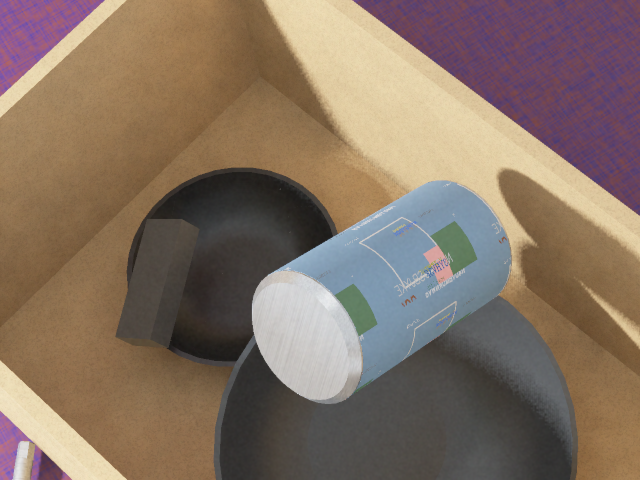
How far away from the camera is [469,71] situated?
106.7cm

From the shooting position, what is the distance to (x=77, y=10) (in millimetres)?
1116

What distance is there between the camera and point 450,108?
882 millimetres

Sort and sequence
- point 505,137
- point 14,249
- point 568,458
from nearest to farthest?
point 505,137 → point 568,458 → point 14,249

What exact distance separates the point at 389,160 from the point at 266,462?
0.639 ft

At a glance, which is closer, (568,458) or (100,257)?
(568,458)

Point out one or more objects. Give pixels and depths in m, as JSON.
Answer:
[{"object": "block", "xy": [157, 283], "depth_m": 0.970}]

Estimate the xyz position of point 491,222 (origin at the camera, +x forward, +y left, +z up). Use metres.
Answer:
(0.847, -0.082, 0.008)

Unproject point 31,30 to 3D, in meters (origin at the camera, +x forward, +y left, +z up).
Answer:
(1.114, 0.181, 0.131)

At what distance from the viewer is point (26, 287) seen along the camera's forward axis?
102.1 cm

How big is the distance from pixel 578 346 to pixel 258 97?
24.8cm

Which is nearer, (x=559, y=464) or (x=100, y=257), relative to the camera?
(x=559, y=464)

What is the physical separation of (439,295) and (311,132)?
26.4cm

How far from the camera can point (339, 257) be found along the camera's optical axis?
0.799 meters

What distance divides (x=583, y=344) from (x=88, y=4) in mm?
381

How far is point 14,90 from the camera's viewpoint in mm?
897

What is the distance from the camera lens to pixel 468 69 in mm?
1068

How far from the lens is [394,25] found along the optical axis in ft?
3.564
